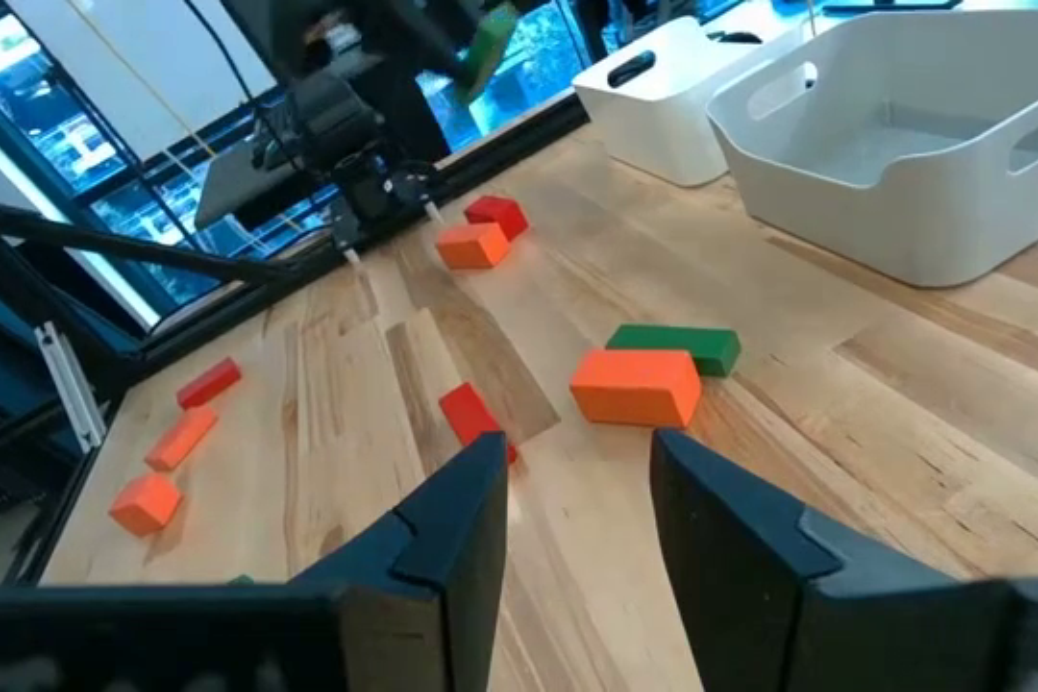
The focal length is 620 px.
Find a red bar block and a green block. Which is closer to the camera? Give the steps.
Red bar block: pixel (496, 210), depth ≈ 59.0 cm
Green block: pixel (714, 346), depth ≈ 33.7 cm
Depths: 33.7 < 59.0
Closer to the camera: green block
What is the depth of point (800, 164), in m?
0.457
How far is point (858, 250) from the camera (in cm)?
35.0
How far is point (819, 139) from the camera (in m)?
0.453
